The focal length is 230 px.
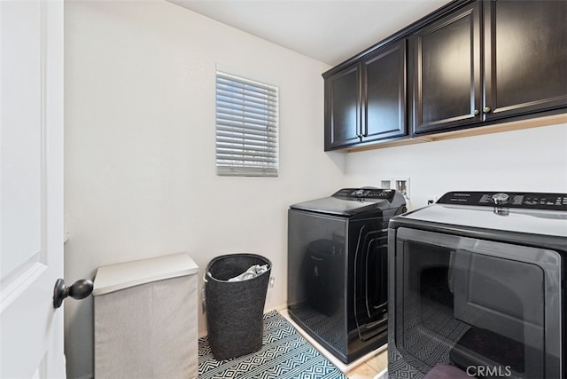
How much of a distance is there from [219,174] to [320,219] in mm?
875

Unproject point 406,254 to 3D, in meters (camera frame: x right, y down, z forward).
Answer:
(0.61, 0.32, 1.16)

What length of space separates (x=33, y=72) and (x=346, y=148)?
2106mm

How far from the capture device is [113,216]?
1.49 meters

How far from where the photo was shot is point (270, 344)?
5.56 feet

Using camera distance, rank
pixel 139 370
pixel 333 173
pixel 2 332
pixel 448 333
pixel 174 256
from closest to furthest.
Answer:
pixel 2 332 → pixel 448 333 → pixel 139 370 → pixel 174 256 → pixel 333 173

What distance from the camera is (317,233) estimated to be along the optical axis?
1.79m

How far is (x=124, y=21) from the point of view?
4.95ft

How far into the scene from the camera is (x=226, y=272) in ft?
6.02

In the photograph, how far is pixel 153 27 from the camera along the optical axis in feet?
5.24

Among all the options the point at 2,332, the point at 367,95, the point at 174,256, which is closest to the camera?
the point at 2,332

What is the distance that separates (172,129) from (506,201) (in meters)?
2.21

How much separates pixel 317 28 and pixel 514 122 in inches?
58.1

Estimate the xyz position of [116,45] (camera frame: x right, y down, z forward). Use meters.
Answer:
(-1.07, -0.92, 1.48)

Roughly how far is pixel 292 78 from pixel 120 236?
1.93 meters

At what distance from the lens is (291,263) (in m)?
2.10

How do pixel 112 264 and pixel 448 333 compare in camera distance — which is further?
pixel 112 264

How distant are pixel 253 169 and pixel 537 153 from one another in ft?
6.29

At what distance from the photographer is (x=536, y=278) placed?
81 centimetres

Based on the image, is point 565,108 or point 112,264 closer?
point 565,108

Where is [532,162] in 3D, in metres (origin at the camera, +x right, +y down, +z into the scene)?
(1.55, -0.17, 1.45)

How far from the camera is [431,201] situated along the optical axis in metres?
1.89

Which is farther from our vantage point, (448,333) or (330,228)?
(330,228)
